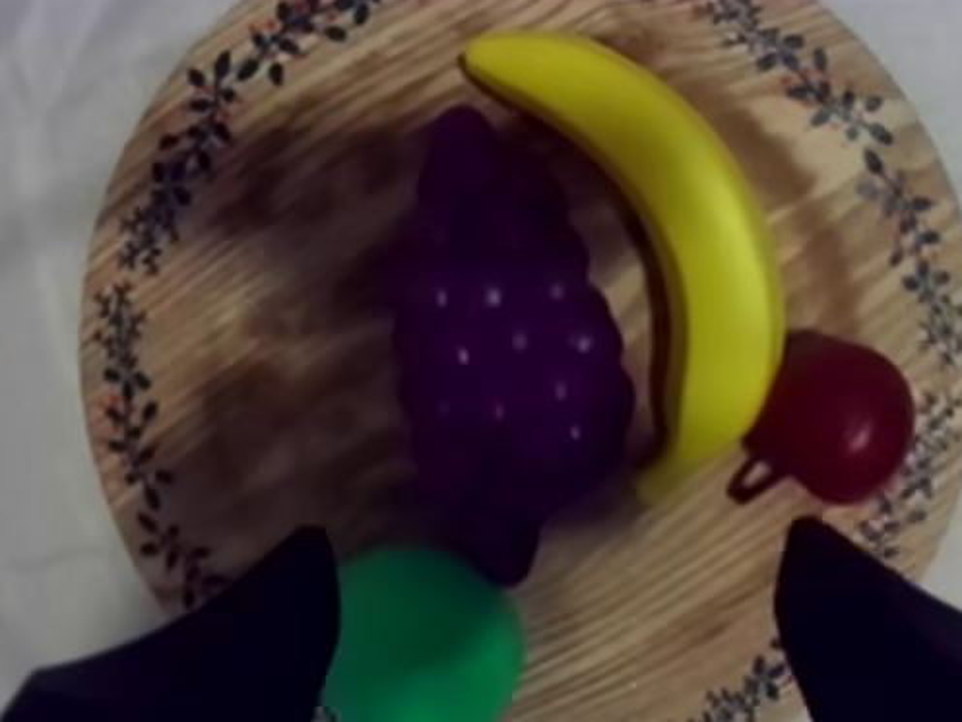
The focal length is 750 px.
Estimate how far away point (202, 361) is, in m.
0.249
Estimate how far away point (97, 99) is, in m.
0.241
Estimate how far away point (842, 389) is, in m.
0.216
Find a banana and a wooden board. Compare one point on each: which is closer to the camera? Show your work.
Banana: pixel (549, 72), depth ≈ 21.3 cm
Wooden board: pixel (247, 422), depth ≈ 25.4 cm
Comparison: 21.3 < 25.4
Closer to the camera: banana
